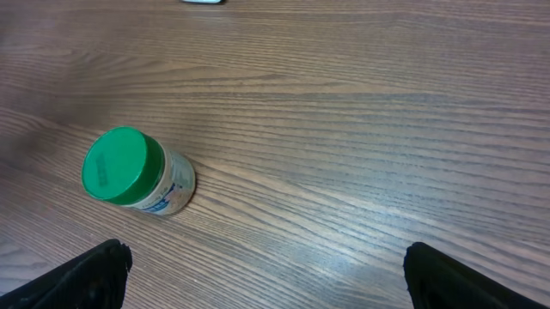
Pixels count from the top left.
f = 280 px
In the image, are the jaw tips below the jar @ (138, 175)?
Yes.
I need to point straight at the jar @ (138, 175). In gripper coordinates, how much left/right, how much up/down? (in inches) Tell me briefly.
Shift 4.2in to the left and 1.4in down.
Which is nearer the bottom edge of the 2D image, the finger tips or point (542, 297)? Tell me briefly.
Point (542, 297) is closer to the bottom edge than the finger tips.
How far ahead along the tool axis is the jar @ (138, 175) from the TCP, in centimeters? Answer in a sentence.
The forward offset of the jar @ (138, 175) from the gripper's fingertips along the gripper's axis is 12.1cm.
